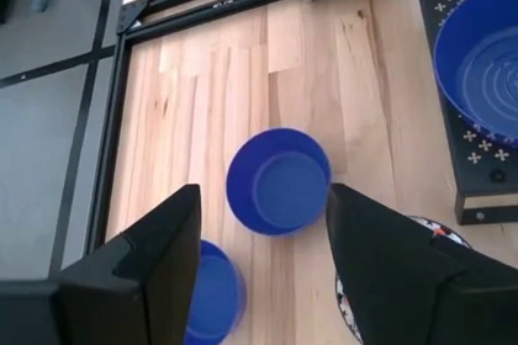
1. find the forward offset of the solid blue bowl located at (x=217, y=308) from the fingertips along the tool axis
(A) 13.8 centimeters
(B) 26.1 centimeters
(B)
2. In order to align with the solid blue bowl located at (x=217, y=308), should the arm translate left or right?
(A) left
(B) right
(A)
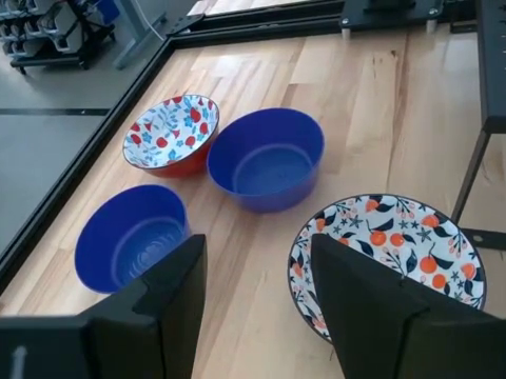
3. find the forward offset of the blue bowl located at (x=266, y=153) from the fingertips along the tool axis
(A) 29.2 centimeters
(B) 8.2 centimeters
(C) 15.5 centimeters
(A)
4. In order to align with the blue bowl located at (x=266, y=153), should the arm translate left or right?
(A) right
(B) left
(A)
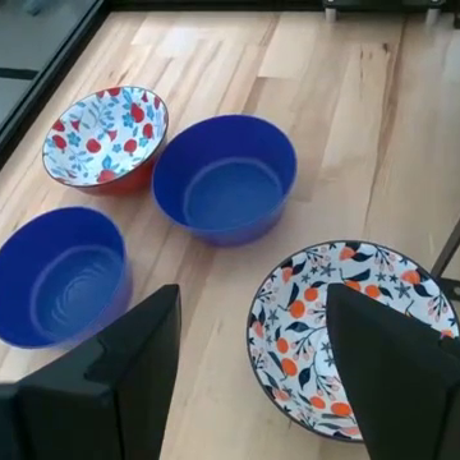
5. find the forward offset of the blue bowl located at (x=225, y=165) from the fingertips along the tool axis
(A) 55.9 centimeters
(B) 29.3 centimeters
(B)
6. In order to align with the patterned bowl located at (x=288, y=337), should the arm translate left or right?
(A) left
(B) right
(B)
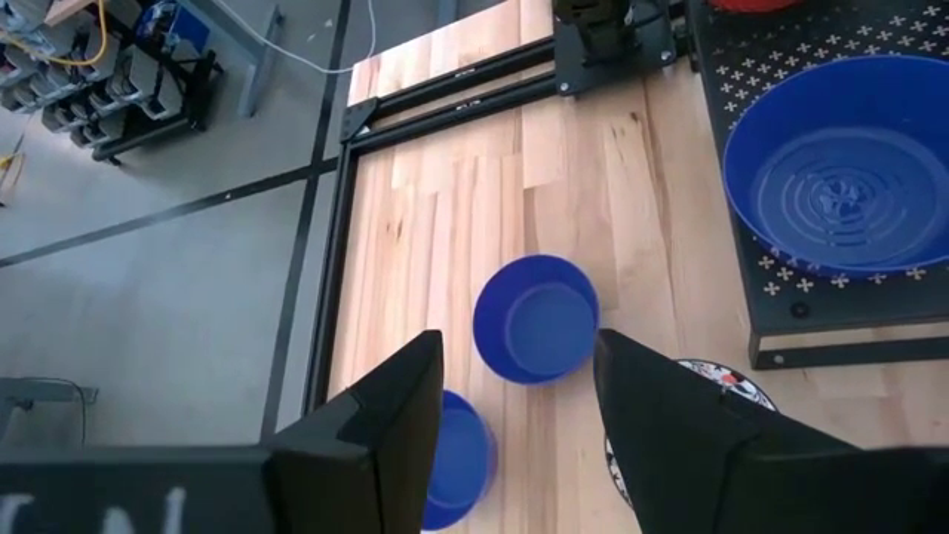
7. find the forward offset of the solid blue bowl located at (x=466, y=450) from the fingertips along the tool axis
(A) 7.2 centimeters
(B) 27.7 centimeters
(C) 14.2 centimeters
(B)
8. In order to align with the solid blue bowl located at (x=466, y=450), should the arm translate left or right?
(A) right
(B) left
(B)
